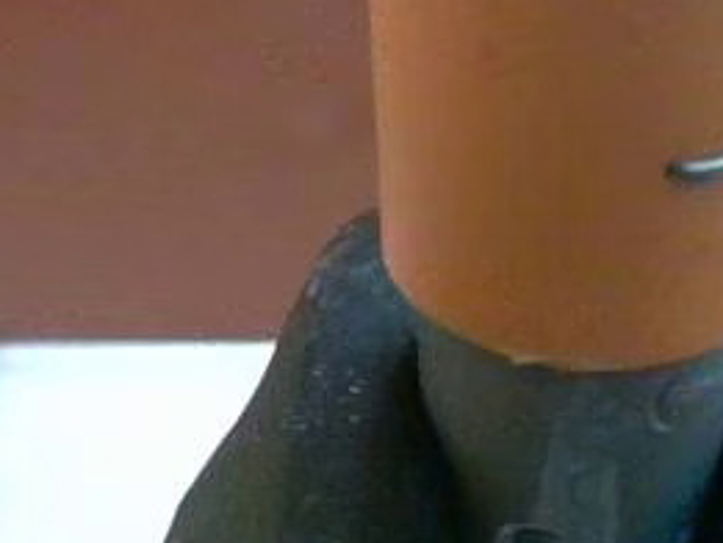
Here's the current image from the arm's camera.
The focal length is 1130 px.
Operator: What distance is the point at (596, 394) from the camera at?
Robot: Its depth is about 6.0 centimeters.
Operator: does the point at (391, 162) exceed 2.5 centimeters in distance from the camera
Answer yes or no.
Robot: yes
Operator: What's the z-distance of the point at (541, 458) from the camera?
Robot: It's about 6.4 centimeters away.
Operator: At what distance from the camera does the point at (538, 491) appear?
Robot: Looks like 6.6 centimeters.
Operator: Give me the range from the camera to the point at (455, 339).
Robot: Estimated at 6.2 centimeters.
